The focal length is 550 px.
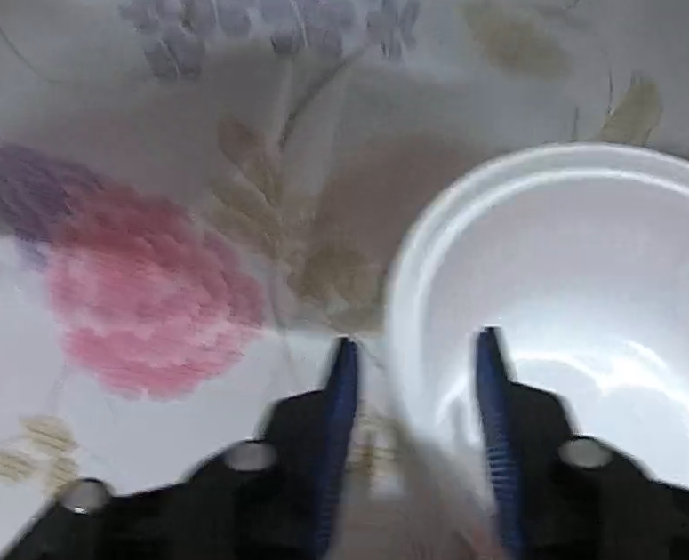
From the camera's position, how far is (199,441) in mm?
210

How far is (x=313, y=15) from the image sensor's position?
123 millimetres

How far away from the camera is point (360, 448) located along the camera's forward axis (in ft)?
0.704

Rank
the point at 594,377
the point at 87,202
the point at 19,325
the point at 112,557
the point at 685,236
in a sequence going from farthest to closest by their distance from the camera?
the point at 19,325 → the point at 87,202 → the point at 594,377 → the point at 685,236 → the point at 112,557

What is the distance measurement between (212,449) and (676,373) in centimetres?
17.8

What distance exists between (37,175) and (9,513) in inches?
5.37

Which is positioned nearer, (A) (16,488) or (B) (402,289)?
(B) (402,289)

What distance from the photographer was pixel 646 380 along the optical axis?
17.3 centimetres

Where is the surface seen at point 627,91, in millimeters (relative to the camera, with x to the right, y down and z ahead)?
(80, -53, 134)

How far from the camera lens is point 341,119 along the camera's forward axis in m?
0.147

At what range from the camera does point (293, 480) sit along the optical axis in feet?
0.265

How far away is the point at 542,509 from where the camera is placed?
0.072 m

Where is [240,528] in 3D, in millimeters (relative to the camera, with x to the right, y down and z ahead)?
(-15, 35, 71)

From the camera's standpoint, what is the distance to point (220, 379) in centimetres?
22.8

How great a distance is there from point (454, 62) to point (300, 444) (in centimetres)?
10.0

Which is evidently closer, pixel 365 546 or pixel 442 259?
pixel 442 259

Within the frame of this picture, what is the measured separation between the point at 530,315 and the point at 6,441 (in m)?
0.217

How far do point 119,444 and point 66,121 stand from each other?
0.415 ft

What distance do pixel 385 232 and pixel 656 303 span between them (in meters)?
0.098

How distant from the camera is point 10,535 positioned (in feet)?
0.571

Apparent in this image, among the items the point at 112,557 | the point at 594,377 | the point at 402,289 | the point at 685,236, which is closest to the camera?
the point at 112,557

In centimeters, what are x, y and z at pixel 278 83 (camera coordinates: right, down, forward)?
(-1.8, -5.2, 13.9)

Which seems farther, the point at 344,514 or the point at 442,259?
the point at 344,514
